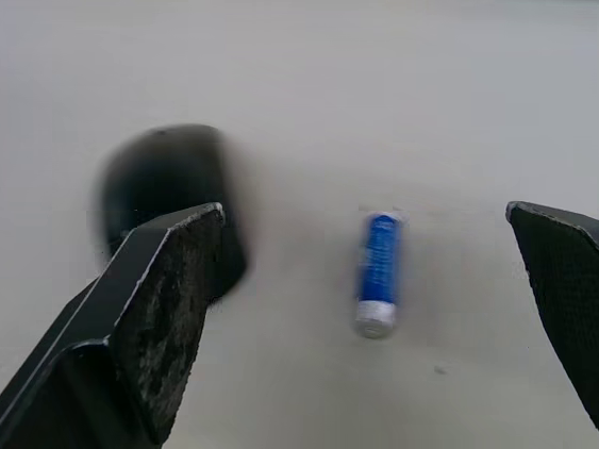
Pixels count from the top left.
**Question:** From this photo, how wide is the small blue cylindrical battery?
**Answer:** 0.013 meters.

**Question:** camera to the small blue cylindrical battery distance pls
**Answer:** 0.143 meters.

